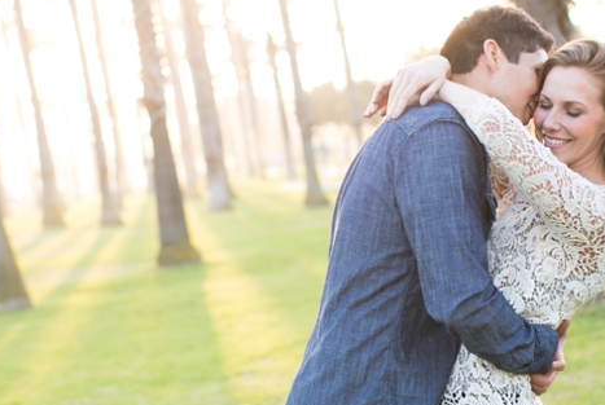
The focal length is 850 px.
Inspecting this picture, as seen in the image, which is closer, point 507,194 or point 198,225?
point 507,194

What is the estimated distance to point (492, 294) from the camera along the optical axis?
2.10 metres

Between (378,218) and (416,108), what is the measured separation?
0.32m

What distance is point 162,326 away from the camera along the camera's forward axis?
36.7 feet

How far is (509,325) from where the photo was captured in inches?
83.0

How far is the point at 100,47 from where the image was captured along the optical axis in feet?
113

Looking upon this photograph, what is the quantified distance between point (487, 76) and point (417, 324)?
2.50 feet

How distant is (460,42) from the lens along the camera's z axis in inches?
98.3

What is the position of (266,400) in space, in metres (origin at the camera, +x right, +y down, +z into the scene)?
(-0.31, 1.71, 7.39)

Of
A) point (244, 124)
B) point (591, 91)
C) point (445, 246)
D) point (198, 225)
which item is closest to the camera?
point (445, 246)

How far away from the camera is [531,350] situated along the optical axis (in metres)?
2.17

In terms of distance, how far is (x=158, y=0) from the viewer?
4089 cm

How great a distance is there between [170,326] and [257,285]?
96.4 inches

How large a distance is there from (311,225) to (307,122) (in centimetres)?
578

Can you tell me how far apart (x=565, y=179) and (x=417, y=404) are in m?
0.71

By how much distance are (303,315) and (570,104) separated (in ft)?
27.3

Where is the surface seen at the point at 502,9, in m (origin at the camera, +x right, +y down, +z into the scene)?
(0.59, -0.57, 2.50)

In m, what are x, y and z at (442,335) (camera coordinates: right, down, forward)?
(0.38, 0.37, 2.35)

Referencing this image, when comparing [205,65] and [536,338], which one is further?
[205,65]

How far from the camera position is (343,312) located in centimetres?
232

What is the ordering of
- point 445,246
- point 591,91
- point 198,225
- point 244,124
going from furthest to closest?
point 244,124
point 198,225
point 591,91
point 445,246

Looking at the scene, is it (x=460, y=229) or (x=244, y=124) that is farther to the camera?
(x=244, y=124)

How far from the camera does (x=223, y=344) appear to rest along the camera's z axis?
31.7 feet
